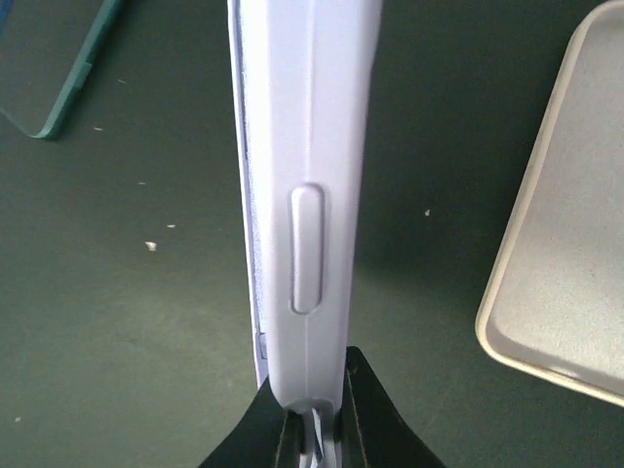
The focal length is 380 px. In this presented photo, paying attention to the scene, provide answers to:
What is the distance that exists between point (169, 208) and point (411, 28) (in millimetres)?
157

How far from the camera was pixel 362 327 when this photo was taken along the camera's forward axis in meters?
0.187

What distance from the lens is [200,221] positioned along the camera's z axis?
8.34 inches

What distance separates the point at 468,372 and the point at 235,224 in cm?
13.6

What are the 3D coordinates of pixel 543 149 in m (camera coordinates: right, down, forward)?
(0.100, -0.036, 0.160)

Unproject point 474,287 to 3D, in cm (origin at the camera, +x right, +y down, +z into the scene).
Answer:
(7.5, 2.3, 17.2)

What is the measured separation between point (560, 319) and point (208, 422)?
18.6 cm

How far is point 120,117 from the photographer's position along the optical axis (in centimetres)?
22.6

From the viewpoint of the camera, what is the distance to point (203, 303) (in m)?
0.213

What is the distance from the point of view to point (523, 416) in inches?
6.60

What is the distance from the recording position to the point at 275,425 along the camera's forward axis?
5.9cm

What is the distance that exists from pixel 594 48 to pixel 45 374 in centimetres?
34.8

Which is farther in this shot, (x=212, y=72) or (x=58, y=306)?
(x=58, y=306)

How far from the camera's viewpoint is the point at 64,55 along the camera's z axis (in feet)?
0.775

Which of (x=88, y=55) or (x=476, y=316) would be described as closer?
(x=476, y=316)

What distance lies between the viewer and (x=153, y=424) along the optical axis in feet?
0.738

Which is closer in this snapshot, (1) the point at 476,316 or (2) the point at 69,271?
(1) the point at 476,316
